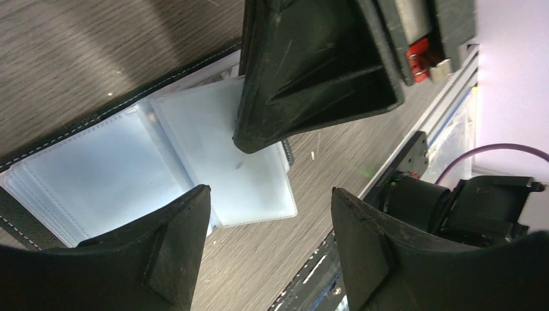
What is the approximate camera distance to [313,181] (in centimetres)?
26.0

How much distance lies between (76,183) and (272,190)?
0.10m

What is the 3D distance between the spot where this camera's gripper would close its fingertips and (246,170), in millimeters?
21

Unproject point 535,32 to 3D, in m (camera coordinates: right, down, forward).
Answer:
(0.375, -0.180, 0.399)

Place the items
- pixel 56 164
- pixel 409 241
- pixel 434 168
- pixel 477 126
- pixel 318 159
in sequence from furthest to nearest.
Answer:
pixel 477 126, pixel 434 168, pixel 318 159, pixel 56 164, pixel 409 241

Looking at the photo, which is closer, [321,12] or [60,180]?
[321,12]

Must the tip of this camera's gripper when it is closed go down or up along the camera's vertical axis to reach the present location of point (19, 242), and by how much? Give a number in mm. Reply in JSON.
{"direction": "down", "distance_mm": 22}

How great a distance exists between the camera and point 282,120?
0.13 m

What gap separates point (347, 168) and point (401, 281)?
231 millimetres

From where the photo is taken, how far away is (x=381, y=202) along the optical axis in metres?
0.33

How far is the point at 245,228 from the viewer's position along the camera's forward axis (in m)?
0.22

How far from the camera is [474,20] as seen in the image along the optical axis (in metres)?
0.08

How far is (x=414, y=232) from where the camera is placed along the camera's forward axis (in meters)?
0.08

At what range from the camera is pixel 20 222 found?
12.7 cm

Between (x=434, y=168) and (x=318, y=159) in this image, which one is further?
(x=434, y=168)

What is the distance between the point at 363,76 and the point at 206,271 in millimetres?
171

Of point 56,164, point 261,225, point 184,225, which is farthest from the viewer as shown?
point 261,225

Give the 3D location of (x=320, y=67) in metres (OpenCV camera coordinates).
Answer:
(0.018, -0.035, 0.108)

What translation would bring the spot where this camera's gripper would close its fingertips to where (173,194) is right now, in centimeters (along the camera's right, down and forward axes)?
(-5.6, 0.4, 1.3)

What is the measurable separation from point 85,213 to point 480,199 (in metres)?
0.32

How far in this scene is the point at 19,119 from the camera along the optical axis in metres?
0.12

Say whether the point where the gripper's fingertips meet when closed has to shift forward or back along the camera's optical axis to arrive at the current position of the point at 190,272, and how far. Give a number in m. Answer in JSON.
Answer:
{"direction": "back", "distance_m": 0.036}

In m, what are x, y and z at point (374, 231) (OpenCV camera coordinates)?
(0.030, 0.022, 0.084)

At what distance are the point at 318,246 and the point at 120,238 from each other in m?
0.24

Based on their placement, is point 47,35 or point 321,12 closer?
point 321,12

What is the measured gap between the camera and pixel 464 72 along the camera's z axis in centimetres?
44.7
